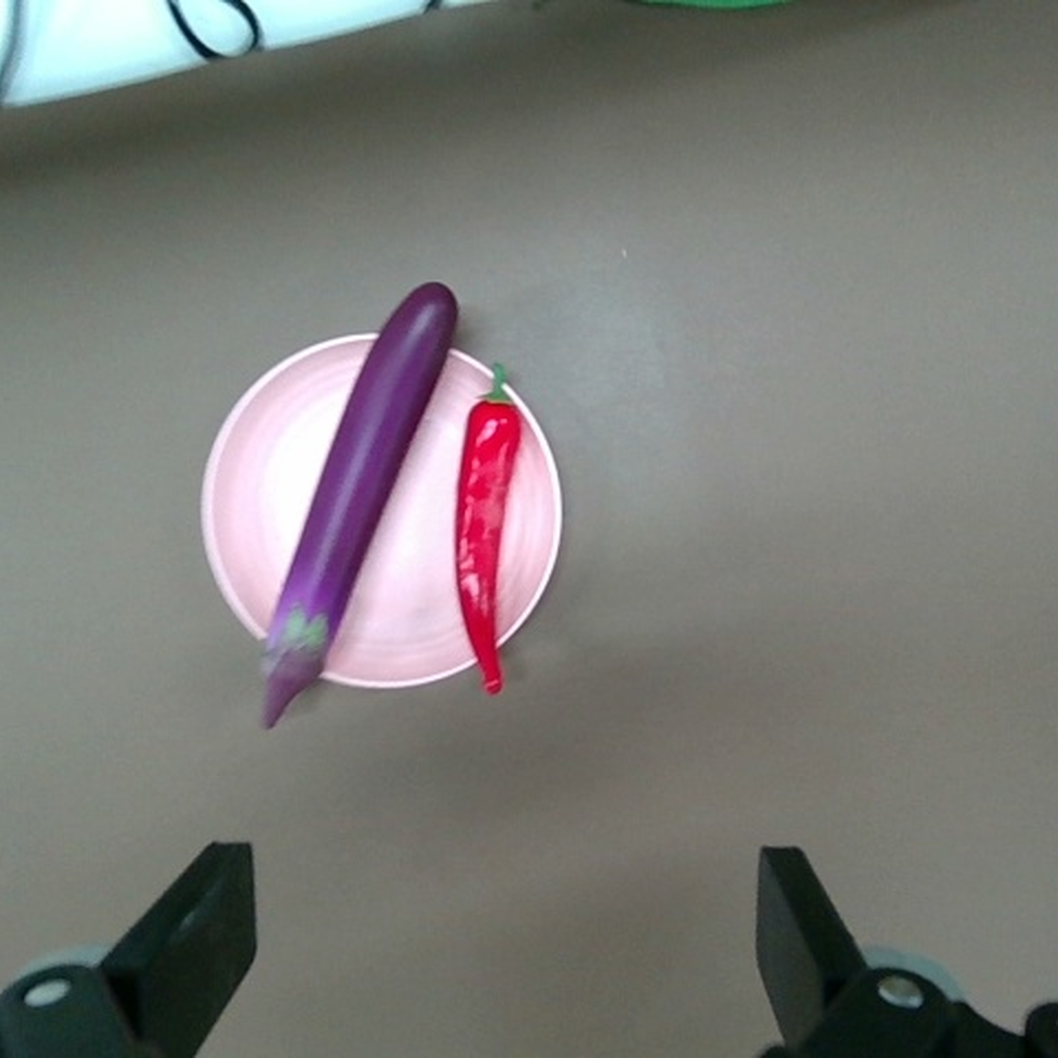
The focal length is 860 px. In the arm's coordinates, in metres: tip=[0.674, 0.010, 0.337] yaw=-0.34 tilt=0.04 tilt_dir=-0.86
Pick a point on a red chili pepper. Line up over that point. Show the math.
Red chili pepper: at (497, 424)
Where the gripper would land: (525, 584)
Offset right in the image ≈ -0.013 m
Offset up in the image ≈ 0.092 m
Image right, in the arm's axes = (cos(yaw), sin(yaw)) = (cos(-0.34), sin(-0.34)) = (0.943, -0.333)
Image up, in the arm's axes = (-sin(yaw), cos(yaw)) = (0.333, 0.943)
Move = offset right · image right + offset up · image up = -0.013 · (0.943, -0.333) + 0.092 · (0.333, 0.943) = (0.018, 0.091) m
New position = tip + move = (0.674, 0.010) + (0.018, 0.091) = (0.692, 0.101) m
Distance to move = √(0.018² + 0.091²) = 0.093 m
Lined up before moving (within 0.02 m)? 0.093 ≥ 0.02, so no
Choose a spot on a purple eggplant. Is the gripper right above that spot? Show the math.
Purple eggplant: at (408, 353)
Where the gripper would land: (525, 584)
Offset right in the image ≈ -0.058 m
Offset up in the image ≈ 0.129 m
Image right, in the arm's axes = (cos(yaw), sin(yaw)) = (cos(-0.34), sin(-0.34)) = (0.943, -0.333)
Image up, in the arm's axes = (-sin(yaw), cos(yaw)) = (0.333, 0.943)
Move = offset right · image right + offset up · image up = -0.058 · (0.943, -0.333) + 0.129 · (0.333, 0.943) = (-0.012, 0.141) m
New position = tip + move = (0.674, 0.010) + (-0.012, 0.141) = (0.662, 0.151) m
Distance to move = √((-0.012)² + 0.141²) = 0.142 m
Lined up (within 0.02 m)? 0.142 ≥ 0.02, so no
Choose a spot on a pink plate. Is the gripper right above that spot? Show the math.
Pink plate: at (404, 629)
Where the gripper would land: (525, 584)
Offset right in the image ≈ -0.072 m
Offset up in the image ≈ -0.025 m
Image right, in the arm's axes = (cos(yaw), sin(yaw)) = (cos(-0.34), sin(-0.34)) = (0.943, -0.333)
Image up, in the arm's axes = (-sin(yaw), cos(yaw)) = (0.333, 0.943)
Move = offset right · image right + offset up · image up = -0.072 · (0.943, -0.333) + (-0.025) · (0.333, 0.943) = (-0.076, 0.000) m
New position = tip + move = (0.674, 0.010) + (-0.076, 0.000) = (0.598, 0.010) m
Distance to move = √((-0.076)² + 0.000²) = 0.076 m
Lined up (within 0.02 m)? 0.076 ≥ 0.02, so no
